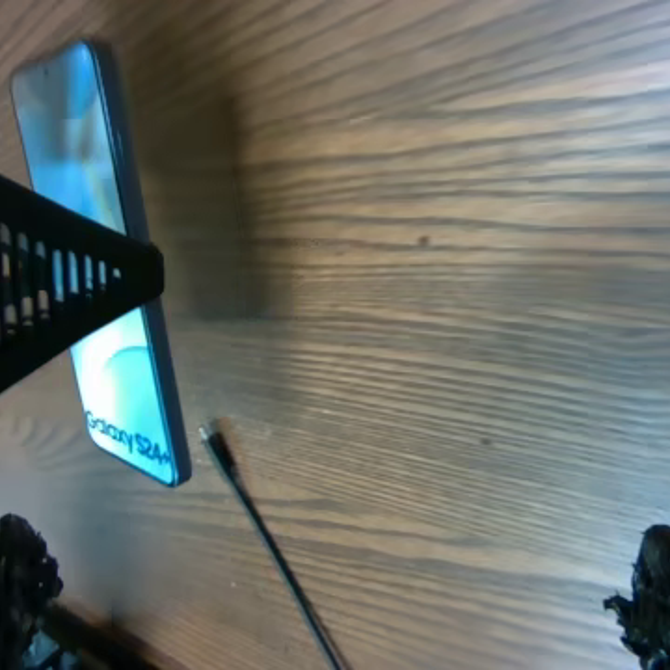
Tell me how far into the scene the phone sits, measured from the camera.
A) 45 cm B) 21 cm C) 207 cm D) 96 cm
B)
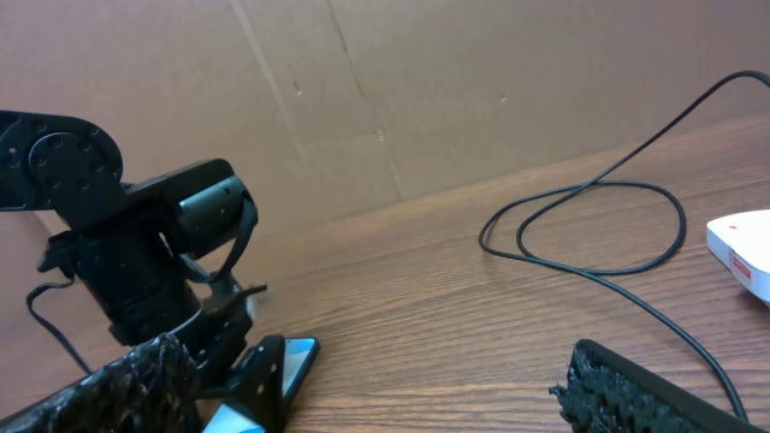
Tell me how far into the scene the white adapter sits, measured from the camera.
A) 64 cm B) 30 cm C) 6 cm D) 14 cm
B)
